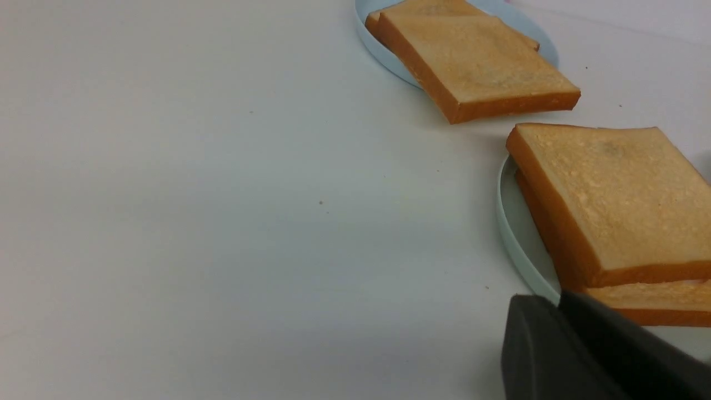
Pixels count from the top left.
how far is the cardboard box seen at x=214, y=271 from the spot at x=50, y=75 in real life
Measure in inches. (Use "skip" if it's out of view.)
skip
Find the distance between the spot at x=469, y=283 and the camera. Measure in inches.
I'd say 10.7 inches.
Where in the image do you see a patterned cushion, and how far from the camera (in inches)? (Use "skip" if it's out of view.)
skip
Find a plate. Give the pixel, then the depth in inches. (Use "skip" if it's out of view.)
x=514, y=233, 11.8 inches
